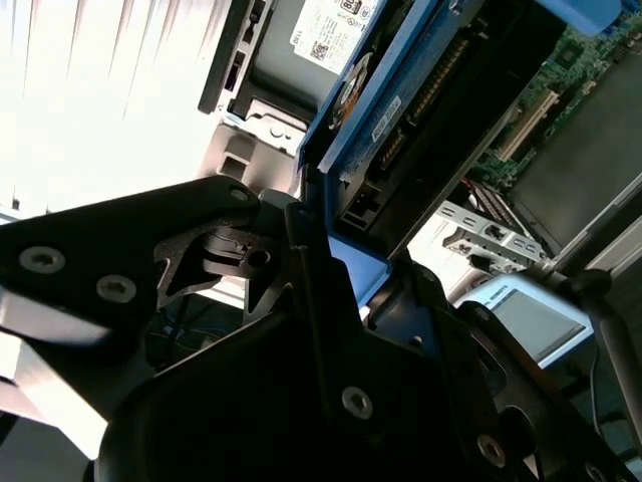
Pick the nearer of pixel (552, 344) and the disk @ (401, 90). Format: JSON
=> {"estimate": "disk @ (401, 90)"}
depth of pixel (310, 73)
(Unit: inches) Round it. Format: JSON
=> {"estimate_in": 11}
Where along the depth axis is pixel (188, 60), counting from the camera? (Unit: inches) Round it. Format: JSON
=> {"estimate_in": 16}
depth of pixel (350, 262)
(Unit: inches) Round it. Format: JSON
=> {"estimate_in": 5}
